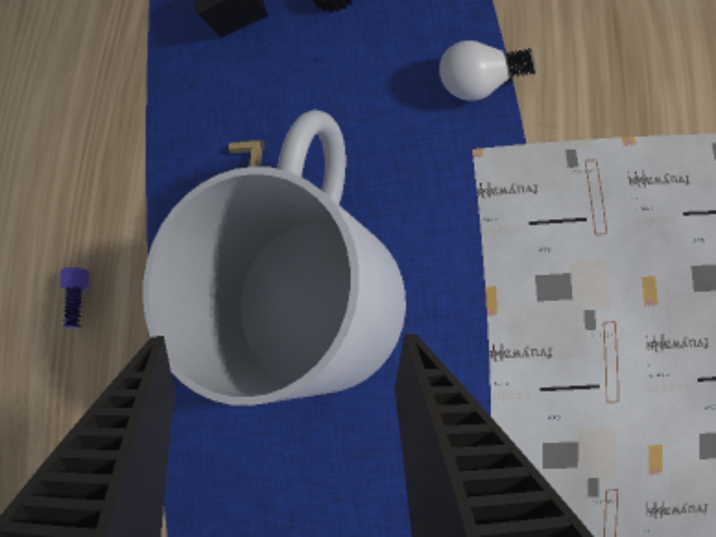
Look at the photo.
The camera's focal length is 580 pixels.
How far is the mug at (274, 281) from where the picture was taken in cm? Just the number. 29.1
Kindly provide the distance between the hex key at (251, 148) and the bolt at (74, 294). Answer in cm. Just the number. 13.8
Compute the norm of the vector from pixel (216, 270) to the mug at (274, 281). Answer in cm. Just the number. 3.5
Out of the bolt at (74, 294) and the bulb at (480, 69), which is closer in? bulb
how far away is pixel (477, 95) from the camera in this shot
Answer in cm. Just the number. 26.5
Depth reading at pixel (598, 285) in cm? Just the number. 25.3
As seen in the photo, which lies farther from the camera: pixel (216, 270) or pixel (165, 124)? pixel (165, 124)
What's the depth of the hex key at (251, 148) in this frame in cm? Just the number. 30.5
